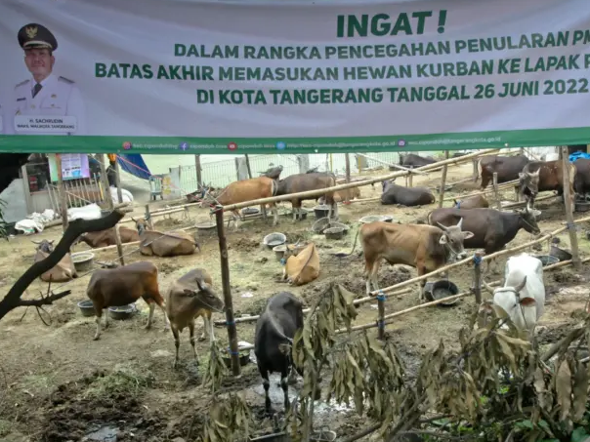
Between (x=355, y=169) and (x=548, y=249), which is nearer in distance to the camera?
(x=548, y=249)

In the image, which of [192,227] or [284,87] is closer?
[284,87]

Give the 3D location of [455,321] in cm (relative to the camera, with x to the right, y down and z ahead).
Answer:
(236, 147, 956)

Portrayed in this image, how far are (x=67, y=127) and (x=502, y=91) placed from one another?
2.36 metres

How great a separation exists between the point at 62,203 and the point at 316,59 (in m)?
13.1

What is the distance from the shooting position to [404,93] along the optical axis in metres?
3.52

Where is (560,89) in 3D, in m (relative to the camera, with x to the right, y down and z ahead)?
(1.41, -0.70, 3.44)

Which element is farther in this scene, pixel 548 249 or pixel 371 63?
pixel 548 249

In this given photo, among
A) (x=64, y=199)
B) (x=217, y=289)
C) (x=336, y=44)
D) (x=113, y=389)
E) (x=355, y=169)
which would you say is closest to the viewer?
(x=336, y=44)

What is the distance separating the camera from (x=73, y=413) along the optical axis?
24.0 feet

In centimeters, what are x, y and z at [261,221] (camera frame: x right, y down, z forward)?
(-88, 0, 1711)

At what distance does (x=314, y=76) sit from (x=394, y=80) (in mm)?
437

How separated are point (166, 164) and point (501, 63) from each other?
23557 mm

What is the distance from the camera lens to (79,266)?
1363cm

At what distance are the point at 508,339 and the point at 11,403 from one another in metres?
6.18

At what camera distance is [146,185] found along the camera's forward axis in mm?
22872

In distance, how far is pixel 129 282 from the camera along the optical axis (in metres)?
9.78

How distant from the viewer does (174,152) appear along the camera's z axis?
11.6ft

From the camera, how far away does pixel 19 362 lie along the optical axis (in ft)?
29.8

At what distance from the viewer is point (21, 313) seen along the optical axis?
11.3 metres

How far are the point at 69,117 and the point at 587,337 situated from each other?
3.20 meters

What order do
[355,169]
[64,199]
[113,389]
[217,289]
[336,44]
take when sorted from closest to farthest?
1. [336,44]
2. [113,389]
3. [217,289]
4. [64,199]
5. [355,169]

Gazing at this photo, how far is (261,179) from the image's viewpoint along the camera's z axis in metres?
17.2
